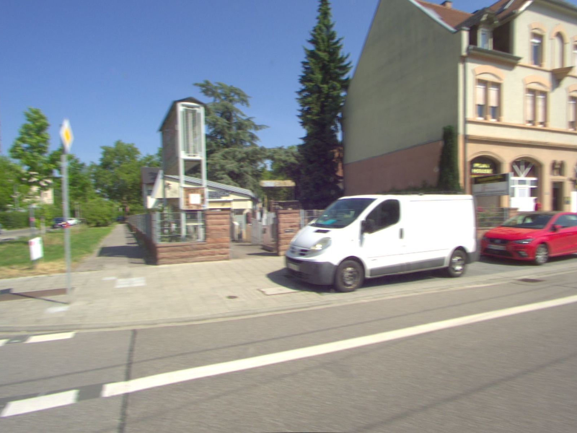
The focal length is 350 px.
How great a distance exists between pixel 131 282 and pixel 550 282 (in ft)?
29.6

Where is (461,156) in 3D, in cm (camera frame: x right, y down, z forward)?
(914, -303, 1838)

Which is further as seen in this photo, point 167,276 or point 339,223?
point 167,276

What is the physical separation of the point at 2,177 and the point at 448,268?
78806 millimetres

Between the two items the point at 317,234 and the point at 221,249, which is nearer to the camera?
the point at 317,234

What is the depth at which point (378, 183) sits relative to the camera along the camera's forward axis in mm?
25191

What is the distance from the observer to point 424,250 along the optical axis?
25.6 feet

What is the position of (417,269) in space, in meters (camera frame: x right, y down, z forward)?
(2.91, 1.15, 7.85)

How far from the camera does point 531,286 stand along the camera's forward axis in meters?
7.14

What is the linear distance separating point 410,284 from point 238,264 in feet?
14.6

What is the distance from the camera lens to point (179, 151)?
10570mm

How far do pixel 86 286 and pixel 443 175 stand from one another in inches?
650

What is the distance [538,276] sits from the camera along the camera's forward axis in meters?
8.24

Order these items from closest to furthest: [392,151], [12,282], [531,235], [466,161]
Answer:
[12,282], [531,235], [466,161], [392,151]

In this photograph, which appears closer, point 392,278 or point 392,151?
point 392,278

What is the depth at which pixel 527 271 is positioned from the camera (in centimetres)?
884

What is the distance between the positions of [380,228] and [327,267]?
1.87m

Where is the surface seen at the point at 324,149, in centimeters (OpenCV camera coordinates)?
(303, -541, 2972)

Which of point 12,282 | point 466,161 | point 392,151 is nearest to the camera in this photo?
point 12,282

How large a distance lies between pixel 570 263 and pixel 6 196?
222 ft

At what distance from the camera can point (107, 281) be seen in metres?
7.58

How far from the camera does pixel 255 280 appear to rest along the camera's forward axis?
25.3 ft

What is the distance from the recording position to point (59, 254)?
11.2 m
